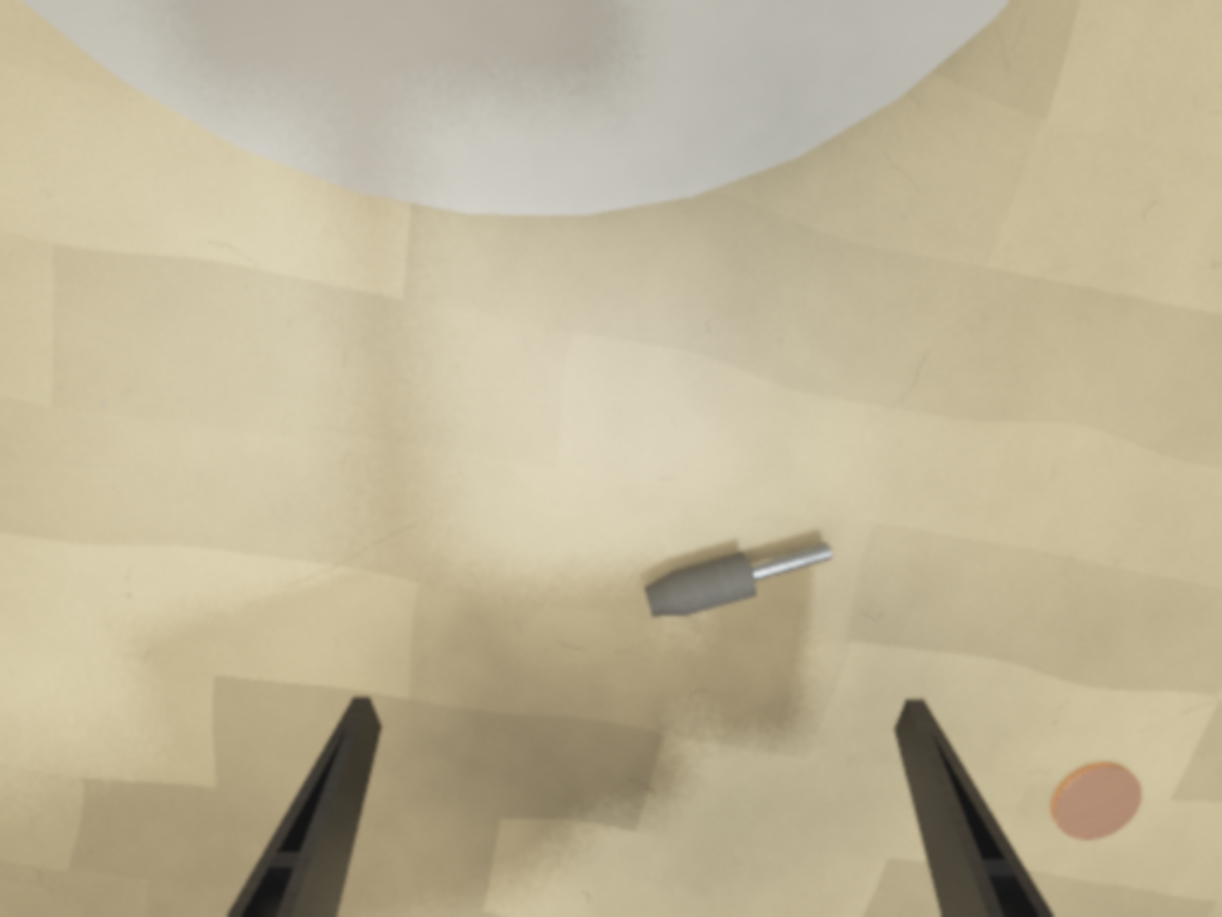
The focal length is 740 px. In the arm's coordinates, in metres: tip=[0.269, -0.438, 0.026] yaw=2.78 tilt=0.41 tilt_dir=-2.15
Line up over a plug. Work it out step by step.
Plug: at (724, 581)
Going straight down, the gripper lands at: (617, 602)
Gap right in the picture: about 0.022 m
Gap up in the picture: about 0.008 m
Picture right, in the arm's axes = (cos(yaw), sin(yaw)) = (cos(2.78), sin(2.78)) = (-0.935, 0.354)
Picture up, in the arm's axes = (-sin(yaw), cos(yaw)) = (-0.354, -0.935)
Move = gap right * picture right + gap up * picture up = 0.022 * (-0.935, 0.354) + 0.008 * (-0.354, -0.935) = (-0.023, 0.000) m
Goal = tip + move = (0.269, -0.438) + (-0.023, 0.000) = (0.246, -0.438) m
Distance to move = sqrt((-0.023)^2 + 0.000^2) = 0.023 m
Lined up to begin with (within 0.02 m)? 0.023 >= 0.02, so no
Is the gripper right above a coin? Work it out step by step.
Coin: at (1096, 801)
Going straight down, the gripper lands at: (617, 602)
Gap right in the picture: about 0.120 m
Gap up in the picture: about -0.060 m
Picture right, in the arm's axes = (cos(yaw), sin(yaw)) = (cos(2.78), sin(2.78)) = (-0.935, 0.354)
Picture up, in the arm's axes = (-sin(yaw), cos(yaw)) = (-0.354, -0.935)
Move = gap right * picture right + gap up * picture up = 0.120 * (-0.935, 0.354) + (-0.060) * (-0.354, -0.935) = (-0.091, 0.099) m
Goal = tip + move = (0.269, -0.438) + (-0.091, 0.099) = (0.178, -0.339) m
Distance to move = sqrt((-0.091)^2 + 0.099^2) = 0.134 m
Lined up (within 0.02 m)? 0.134 >= 0.02, so no
